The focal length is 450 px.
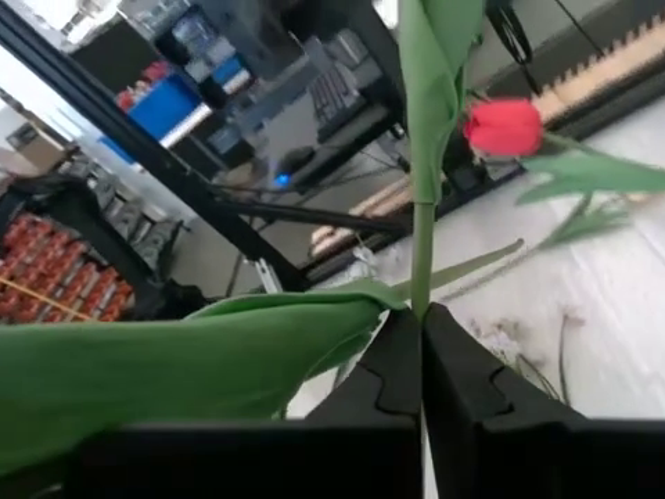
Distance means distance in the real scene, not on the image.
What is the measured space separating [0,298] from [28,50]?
123.51 inches

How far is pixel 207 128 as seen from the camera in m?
3.078

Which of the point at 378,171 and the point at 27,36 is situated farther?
the point at 378,171

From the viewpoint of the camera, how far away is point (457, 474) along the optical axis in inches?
2.72

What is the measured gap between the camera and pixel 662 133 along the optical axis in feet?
1.726

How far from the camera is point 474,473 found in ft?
0.197

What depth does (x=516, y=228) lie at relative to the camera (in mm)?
592

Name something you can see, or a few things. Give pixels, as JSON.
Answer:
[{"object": "large leaf", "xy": [205, 362]}]

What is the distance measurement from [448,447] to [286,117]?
4.606 ft

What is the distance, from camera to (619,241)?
47.1 centimetres

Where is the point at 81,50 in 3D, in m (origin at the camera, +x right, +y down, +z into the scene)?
(-1.706, -1.359, 3.223)

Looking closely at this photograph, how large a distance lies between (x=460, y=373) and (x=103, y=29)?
3.885 m

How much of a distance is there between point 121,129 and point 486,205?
1.746 feet

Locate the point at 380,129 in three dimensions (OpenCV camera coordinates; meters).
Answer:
(0.116, -0.286, 1.062)

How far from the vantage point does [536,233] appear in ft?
1.836

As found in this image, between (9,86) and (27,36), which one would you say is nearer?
(27,36)

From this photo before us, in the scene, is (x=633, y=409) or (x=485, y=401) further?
(x=633, y=409)

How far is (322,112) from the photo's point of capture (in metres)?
1.155
